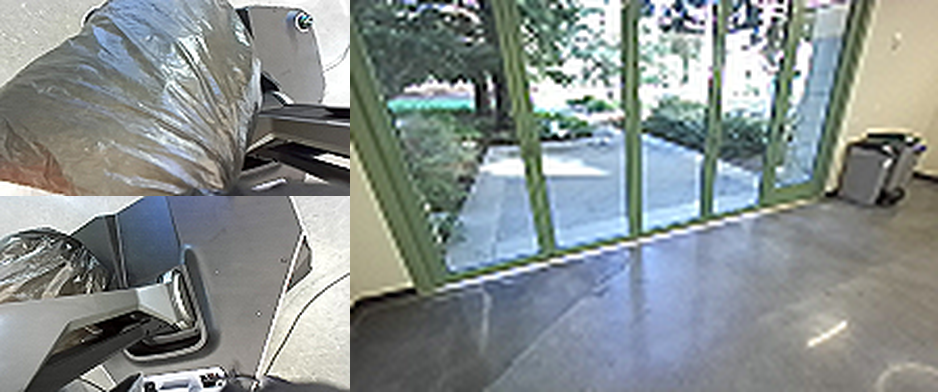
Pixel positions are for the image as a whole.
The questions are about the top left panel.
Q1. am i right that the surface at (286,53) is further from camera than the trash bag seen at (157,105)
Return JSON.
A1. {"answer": true}

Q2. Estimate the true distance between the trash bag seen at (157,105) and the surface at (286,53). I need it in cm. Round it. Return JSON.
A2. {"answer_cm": 52}

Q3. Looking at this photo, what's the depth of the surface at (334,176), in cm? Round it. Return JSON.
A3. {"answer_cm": 19}

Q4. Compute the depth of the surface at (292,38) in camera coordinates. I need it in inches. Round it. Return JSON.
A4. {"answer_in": 21}

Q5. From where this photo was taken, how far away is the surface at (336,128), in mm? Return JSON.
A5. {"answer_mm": 183}

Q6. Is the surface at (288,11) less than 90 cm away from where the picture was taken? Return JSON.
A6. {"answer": true}

